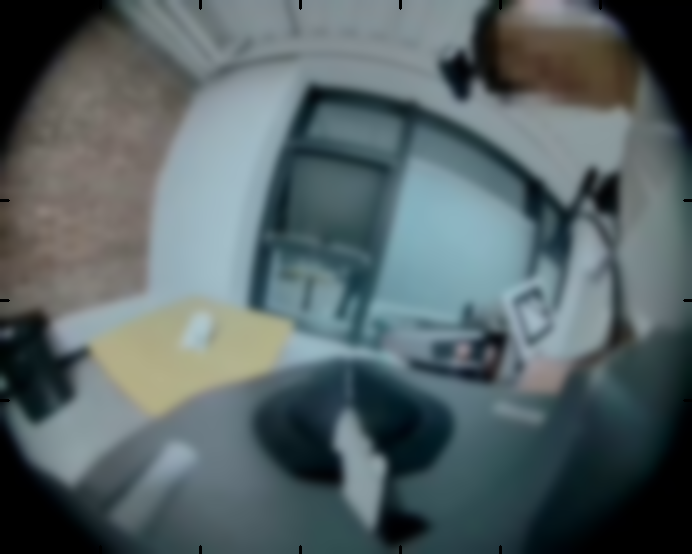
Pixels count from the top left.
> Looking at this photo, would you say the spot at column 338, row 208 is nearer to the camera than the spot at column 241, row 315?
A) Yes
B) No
B
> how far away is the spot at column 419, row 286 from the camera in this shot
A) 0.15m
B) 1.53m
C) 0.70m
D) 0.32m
B
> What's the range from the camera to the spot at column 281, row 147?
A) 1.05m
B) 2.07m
A
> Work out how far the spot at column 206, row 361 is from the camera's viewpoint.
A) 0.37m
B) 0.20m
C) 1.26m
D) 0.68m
A
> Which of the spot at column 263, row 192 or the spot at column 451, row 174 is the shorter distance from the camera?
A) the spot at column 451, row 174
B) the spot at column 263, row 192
B
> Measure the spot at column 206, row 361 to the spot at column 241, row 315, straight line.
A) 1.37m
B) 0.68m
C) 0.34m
C
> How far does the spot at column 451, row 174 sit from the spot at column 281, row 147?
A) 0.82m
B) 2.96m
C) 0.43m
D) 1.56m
D
